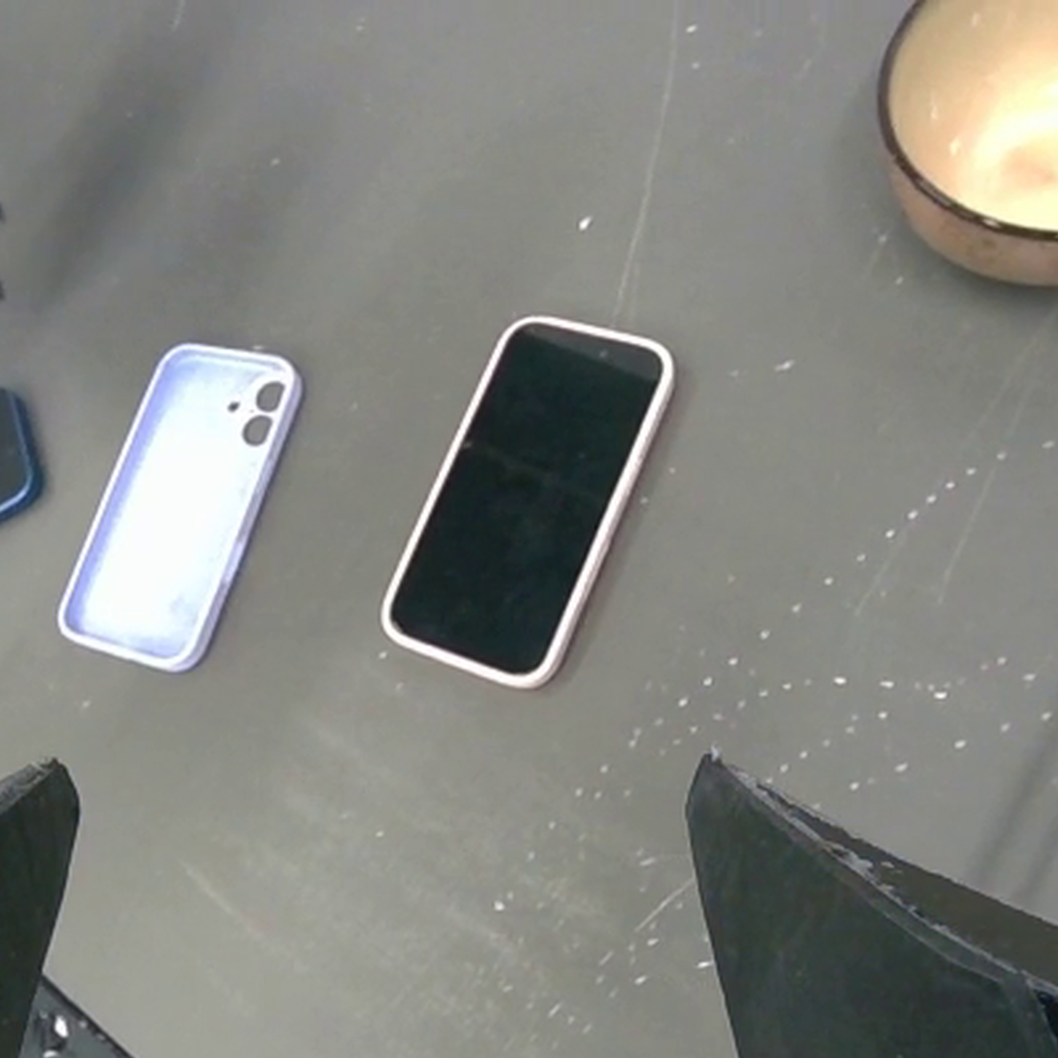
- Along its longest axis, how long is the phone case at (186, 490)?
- About 6.0 in
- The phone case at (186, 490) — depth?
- About 18.9 in
